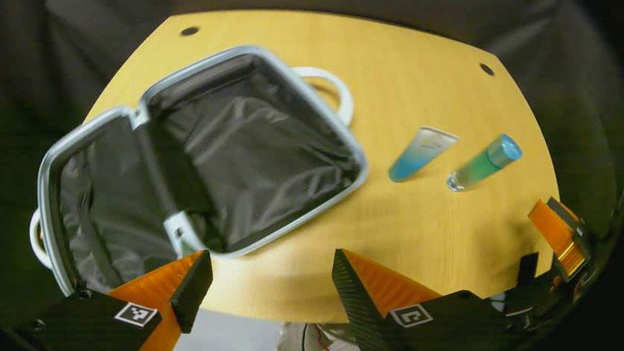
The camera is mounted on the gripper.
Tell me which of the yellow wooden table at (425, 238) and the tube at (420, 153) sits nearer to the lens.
The tube.
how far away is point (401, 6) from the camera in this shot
461mm.
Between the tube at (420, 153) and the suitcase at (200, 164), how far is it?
304mm.
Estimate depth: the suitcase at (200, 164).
327mm.
